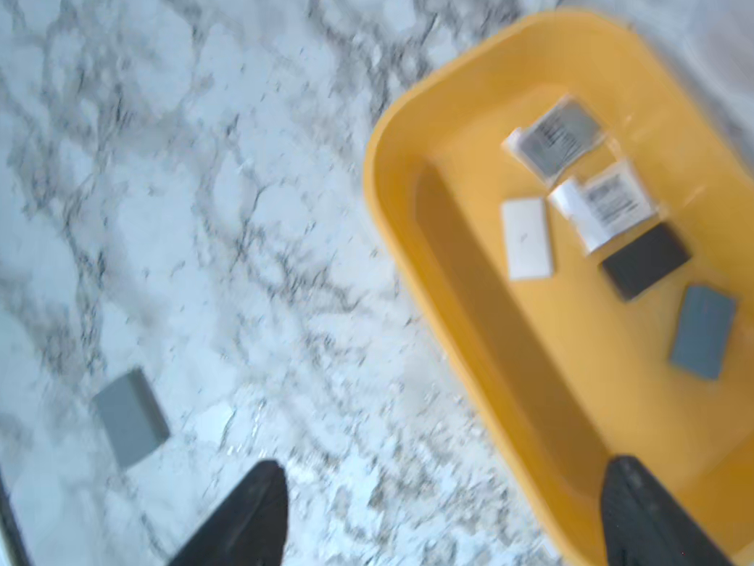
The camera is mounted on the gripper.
Operator: If the picture were flipped upside down, would the grey eraser at pixel (126, 405) be above the blue-grey eraser at pixel (706, 309)?
Robot: Yes
Operator: If you stuck a marker halfway between the white eraser at pixel (523, 212) and the grey eraser at pixel (126, 405), which side of the marker would the white eraser at pixel (523, 212) be on, left or right?
Robot: Right
Operator: If you stood opposite the camera facing the lens, which side is the blue-grey eraser at pixel (706, 309) on, right or left?
Robot: Left
Operator: If pixel rows were numbered from the bottom of the photo upward, which of the grey eraser at pixel (126, 405) or the white eraser at pixel (523, 212) would sit on a higher-numbered row?
Robot: The white eraser
Operator: Turn the image upside down: which of the white eraser at pixel (523, 212) or the blue-grey eraser at pixel (706, 309) would now appear lower?
Robot: The white eraser
